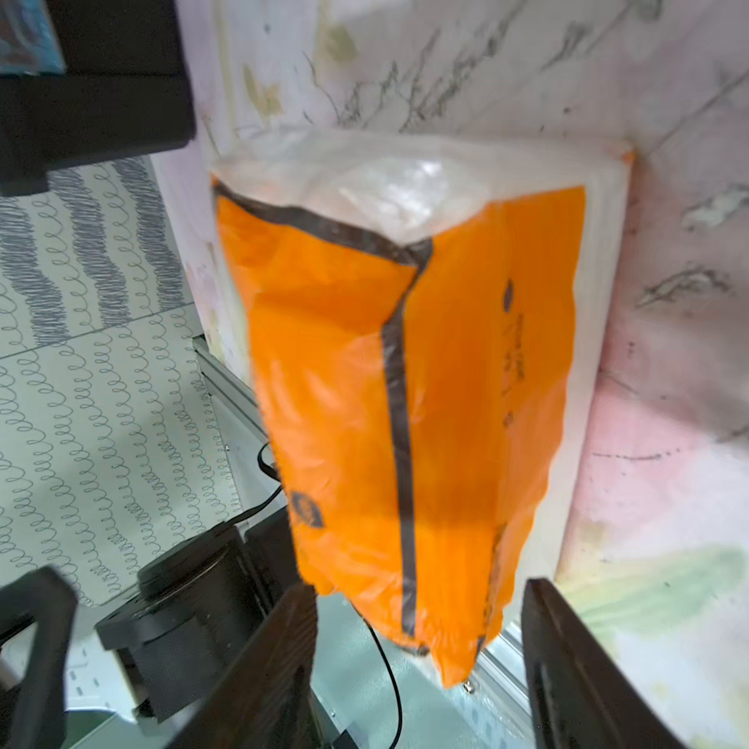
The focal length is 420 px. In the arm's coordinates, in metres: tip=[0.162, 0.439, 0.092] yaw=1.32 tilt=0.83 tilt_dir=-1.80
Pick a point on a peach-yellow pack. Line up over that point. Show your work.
Peach-yellow pack: pixel (422, 258)
Where the gripper would land: (472, 555)
Offset right in the image ≈ -0.010 m
Offset up in the image ≈ 0.070 m
Image right, in the arm's axes = (cos(yaw), sin(yaw)) = (cos(1.32), sin(1.32)) = (0.248, 0.969)
Image up, in the arm's axes = (-sin(yaw), cos(yaw)) = (-0.969, 0.248)
Move = offset right × image right + offset up × image up = -0.010 × (0.248, 0.969) + 0.070 × (-0.969, 0.248) = (-0.070, 0.008) m
Target = tip + move = (0.162, 0.439) + (-0.070, 0.008) = (0.092, 0.447) m
Length of the move = √((-0.070)² + 0.008²) = 0.070 m
Already lined up (within 0.02 m)? 0.070 ≥ 0.02, so no
